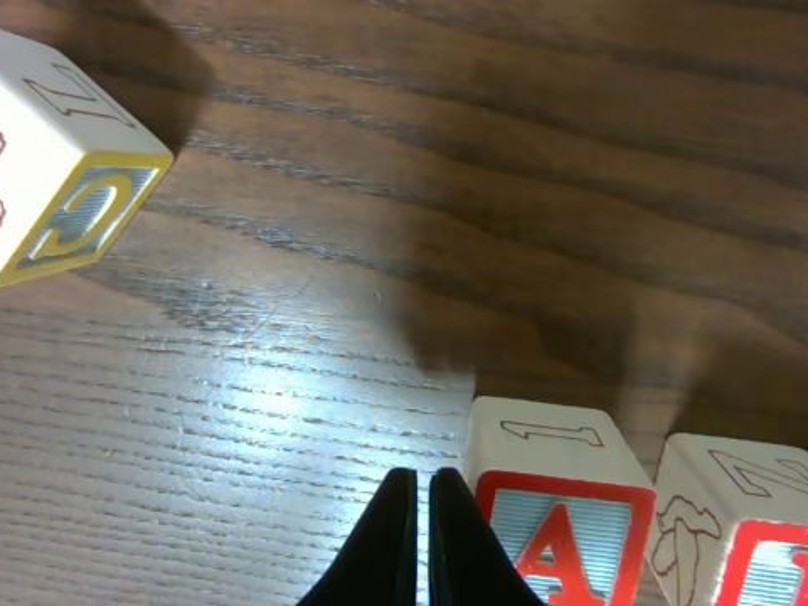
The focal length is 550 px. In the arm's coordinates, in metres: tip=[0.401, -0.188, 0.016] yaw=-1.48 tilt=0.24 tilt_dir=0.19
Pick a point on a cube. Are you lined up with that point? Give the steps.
Cube: pixel (771, 537)
Spot straight below the gripper: (415, 434)
Gap right in the picture ≈ 0.058 m
Gap up in the picture ≈ -0.001 m
Picture right, in the arm's axes = (cos(yaw), sin(yaw)) = (cos(-1.48), sin(-1.48)) = (0.091, -0.996)
Picture up, in the arm's axes = (-sin(yaw), cos(yaw)) = (0.996, 0.091)
Move = gap right × picture right + gap up × picture up = 0.058 × (0.091, -0.996) + (-0.001) × (0.996, 0.091) = (0.004, -0.058) m
Goal = tip + move = (0.401, -0.188) + (0.004, -0.058) = (0.405, -0.246) m
Distance to move = √(0.004² + (-0.058)²) = 0.058 m
Lined up (within 0.02 m)? 0.058 ≥ 0.02, so no
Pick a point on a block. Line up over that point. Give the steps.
Block: pixel (22, 167)
Spot straight below the gripper: (415, 434)
Gap right in the picture ≈ -0.058 m
Gap up in the picture ≈ 0.055 m
Picture right, in the arm's axes = (cos(yaw), sin(yaw)) = (cos(-1.48), sin(-1.48)) = (0.091, -0.996)
Picture up, in the arm's axes = (-sin(yaw), cos(yaw)) = (0.996, 0.091)
Move = gap right × picture right + gap up × picture up = -0.058 × (0.091, -0.996) + 0.055 × (0.996, 0.091) = (0.050, 0.063) m
Goal = tip + move = (0.401, -0.188) + (0.050, 0.063) = (0.451, -0.125) m
Distance to move = √(0.050² + 0.063²) = 0.080 m
Lined up before moving (within 0.02 m)? 0.080 ≥ 0.02, so no
